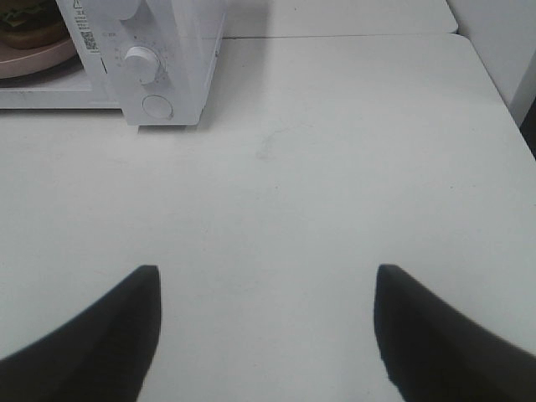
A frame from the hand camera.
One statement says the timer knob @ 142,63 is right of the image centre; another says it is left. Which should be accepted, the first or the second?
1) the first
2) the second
2
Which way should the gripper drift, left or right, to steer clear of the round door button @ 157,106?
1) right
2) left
1
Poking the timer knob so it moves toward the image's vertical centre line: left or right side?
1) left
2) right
1
